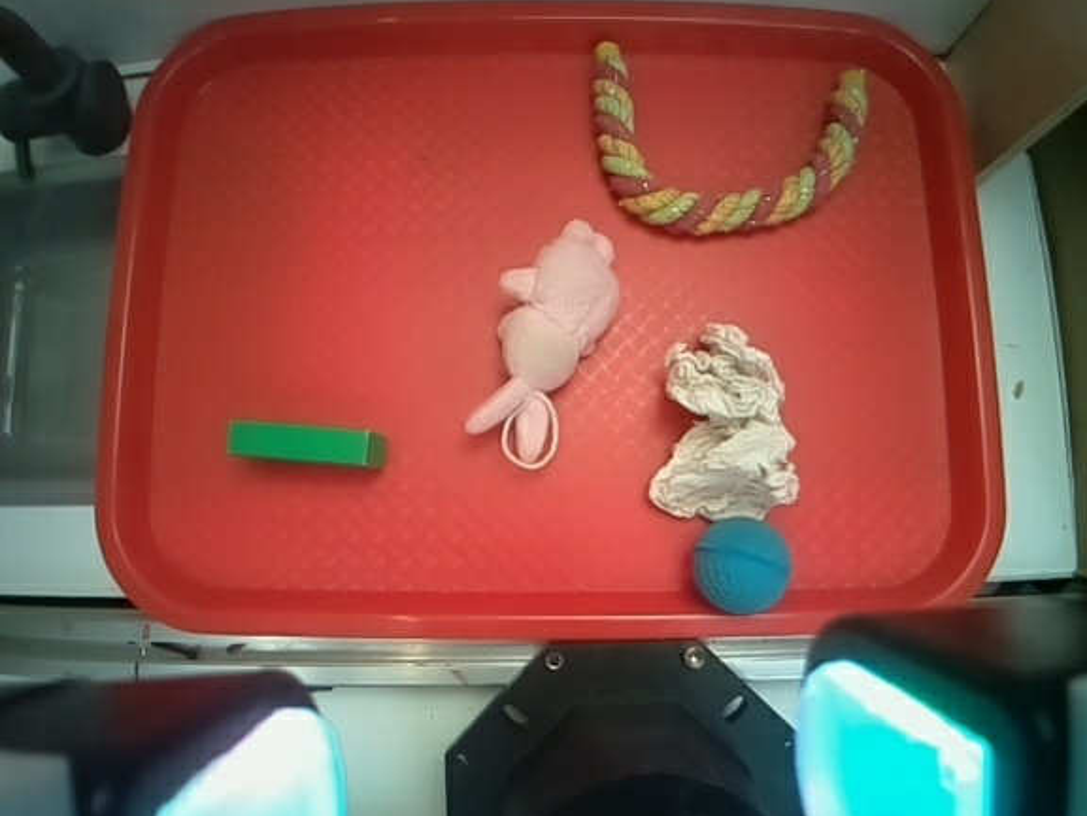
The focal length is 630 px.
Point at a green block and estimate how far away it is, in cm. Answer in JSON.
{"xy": [306, 446], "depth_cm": 25.6}
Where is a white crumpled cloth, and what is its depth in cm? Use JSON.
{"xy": [727, 429], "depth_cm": 27.4}
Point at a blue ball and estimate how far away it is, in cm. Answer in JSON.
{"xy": [740, 567], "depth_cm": 26.6}
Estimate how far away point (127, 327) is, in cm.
27.5
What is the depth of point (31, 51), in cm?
24.4
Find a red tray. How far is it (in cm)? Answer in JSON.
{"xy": [153, 278], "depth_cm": 28.3}
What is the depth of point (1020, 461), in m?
0.29
